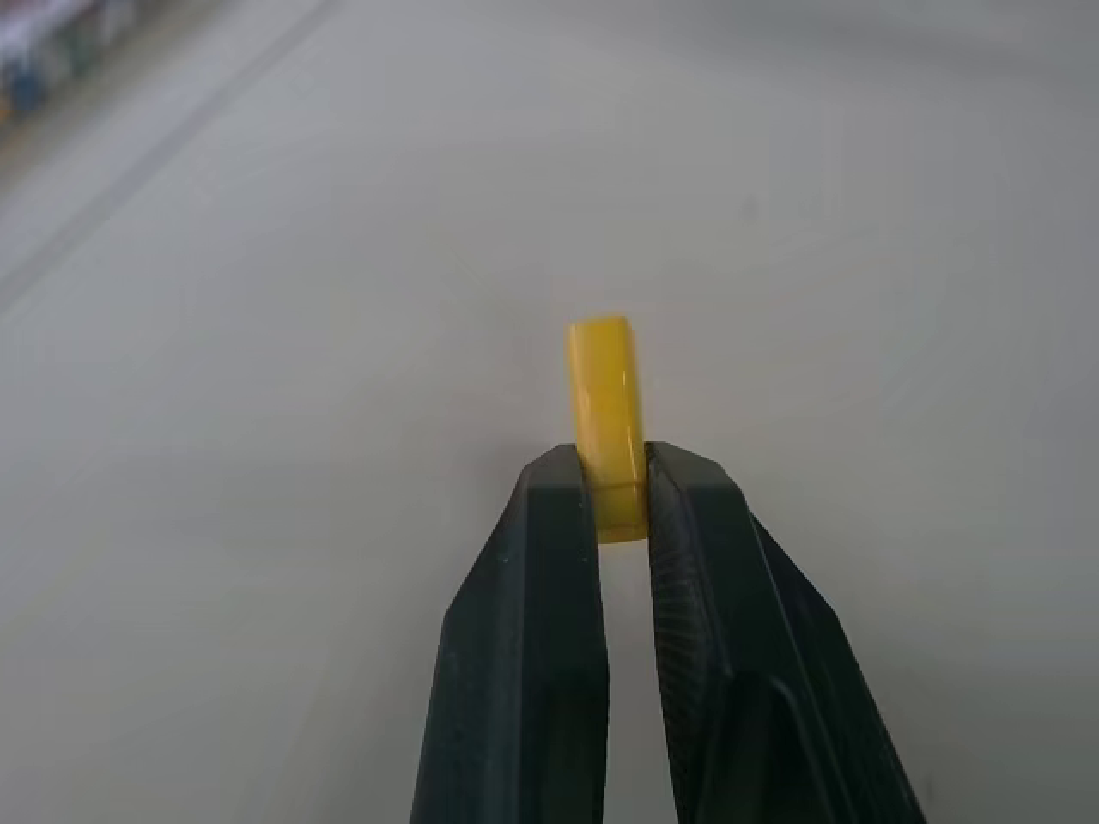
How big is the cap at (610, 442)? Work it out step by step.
Real size ≈ 3.1 cm
Opposite edges: (597, 318), (621, 541)
Size in the image = √((621 − 597)² + (541 − 318)²) = 224 px
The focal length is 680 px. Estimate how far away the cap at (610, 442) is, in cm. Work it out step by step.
Distance from the camera = focal length × real size / size in the image = 680 × 3.1 / 224 = 9.4 cm
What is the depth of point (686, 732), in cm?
6.7
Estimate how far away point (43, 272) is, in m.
0.159
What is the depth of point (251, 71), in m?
0.197
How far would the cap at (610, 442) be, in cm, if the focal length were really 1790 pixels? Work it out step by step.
Distance from the camera = focal length × real size / size in the image = 1790 × 3.1 / 224 = 24.8 cm
